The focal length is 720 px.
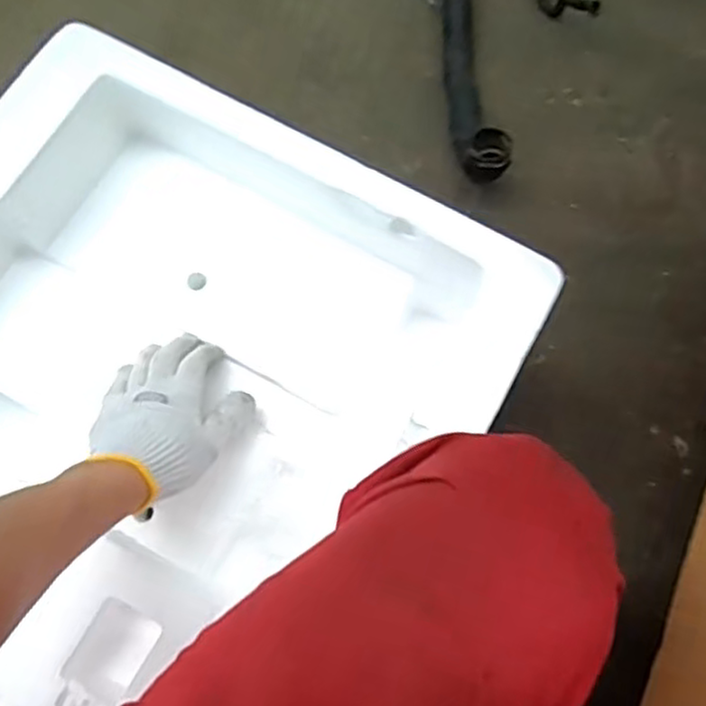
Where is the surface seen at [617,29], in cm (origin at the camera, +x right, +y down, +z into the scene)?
(38.0, -46.3, 101.6)

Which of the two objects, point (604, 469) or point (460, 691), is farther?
point (604, 469)

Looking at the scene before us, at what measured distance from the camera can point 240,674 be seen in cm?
32.4

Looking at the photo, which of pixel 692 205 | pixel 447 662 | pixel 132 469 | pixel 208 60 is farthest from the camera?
pixel 208 60

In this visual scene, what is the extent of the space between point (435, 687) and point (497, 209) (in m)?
0.746

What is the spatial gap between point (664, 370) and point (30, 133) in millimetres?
720

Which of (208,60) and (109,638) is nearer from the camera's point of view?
(109,638)

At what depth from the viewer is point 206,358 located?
67.3cm

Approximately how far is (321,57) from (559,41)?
338 millimetres

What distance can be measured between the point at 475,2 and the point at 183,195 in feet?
1.753

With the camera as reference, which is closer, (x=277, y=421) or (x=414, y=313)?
(x=277, y=421)

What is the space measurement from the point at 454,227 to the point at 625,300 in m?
0.336

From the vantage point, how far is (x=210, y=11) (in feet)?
3.558

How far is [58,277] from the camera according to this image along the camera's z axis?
79.0 cm

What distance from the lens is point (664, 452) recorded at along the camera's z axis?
80.1 cm

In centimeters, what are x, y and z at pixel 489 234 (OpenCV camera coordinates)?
(12.3, -10.6, 64.1)

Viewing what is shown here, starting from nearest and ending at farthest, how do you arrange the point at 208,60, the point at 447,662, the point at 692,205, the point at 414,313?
the point at 447,662
the point at 414,313
the point at 692,205
the point at 208,60

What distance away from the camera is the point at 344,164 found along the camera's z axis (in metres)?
0.679

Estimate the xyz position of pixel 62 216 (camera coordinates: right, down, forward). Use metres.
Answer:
(-0.300, -0.142, 0.763)

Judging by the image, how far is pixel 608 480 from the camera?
2.612 feet

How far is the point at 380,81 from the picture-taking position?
0.999 m

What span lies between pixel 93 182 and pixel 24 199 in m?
0.086

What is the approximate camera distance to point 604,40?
1.009 meters
